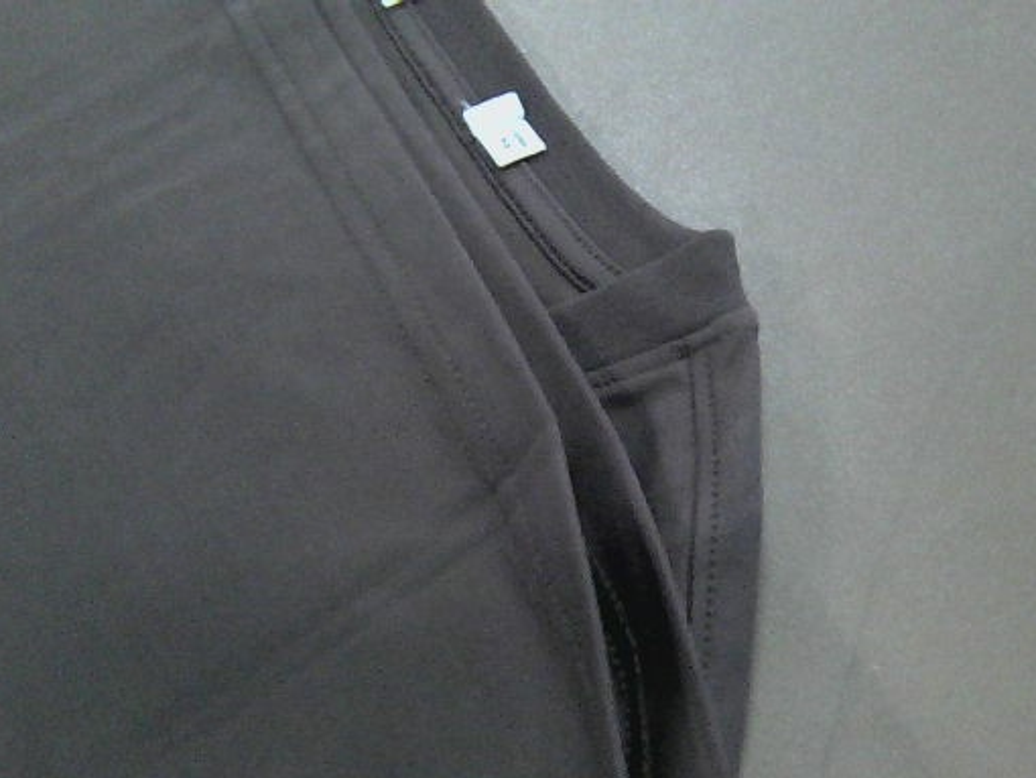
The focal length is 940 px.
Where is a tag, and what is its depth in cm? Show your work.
Location: (504, 133)
Opposite edges: (478, 142), (525, 115)
Span in pixels = √((525 - 478)² + (142 - 115)²) = 54 px
True span ≈ 1.3 cm
Depth = focal length · true span / span in pixels = 940 · 1.3 / 54 = 22.6 cm
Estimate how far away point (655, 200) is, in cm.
21.0
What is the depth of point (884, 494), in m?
0.181
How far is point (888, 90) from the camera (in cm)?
21.4
